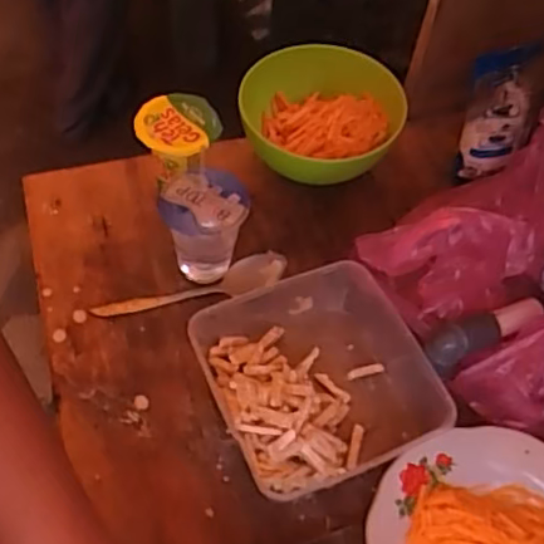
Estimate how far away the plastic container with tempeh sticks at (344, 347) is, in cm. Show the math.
Edge pixels: (281, 279), (371, 469)
True size ≈ 16.4 cm
Size in pixels = √((371 - 281)² + (469 - 279)²) = 210 px
Focal length ≈ 730 px
Depth = focal length · true size / size in pixels = 730 · 16.4 / 210 = 57.0 cm
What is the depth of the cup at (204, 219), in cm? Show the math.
Edge pixels: (204, 168), (204, 284)
True size ≈ 10.0 cm
Size in pixels = 284 - 168 = 116 px
Depth = focal length · true size / size in pixels = 730 · 10.0 / 116 = 62.9 cm
